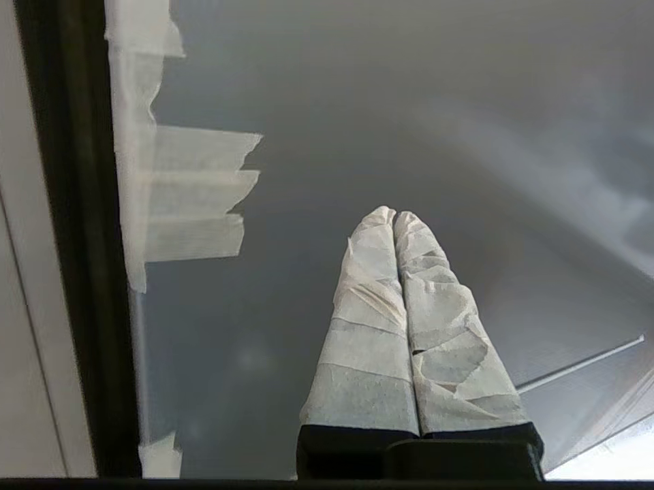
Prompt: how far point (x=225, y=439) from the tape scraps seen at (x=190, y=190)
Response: 17.3 centimeters

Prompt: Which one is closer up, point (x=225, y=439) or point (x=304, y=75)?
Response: point (x=304, y=75)

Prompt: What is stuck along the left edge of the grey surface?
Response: Strips of pale, torn tape are stuck along the left edge of the grey surface.

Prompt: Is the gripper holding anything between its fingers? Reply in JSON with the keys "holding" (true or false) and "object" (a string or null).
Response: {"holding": false, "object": null}

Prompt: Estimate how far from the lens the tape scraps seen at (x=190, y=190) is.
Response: 17.7 centimeters

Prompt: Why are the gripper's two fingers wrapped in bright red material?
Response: The wrapping on the gripper's fingers isn't bright red; it is a whitish, pale material.

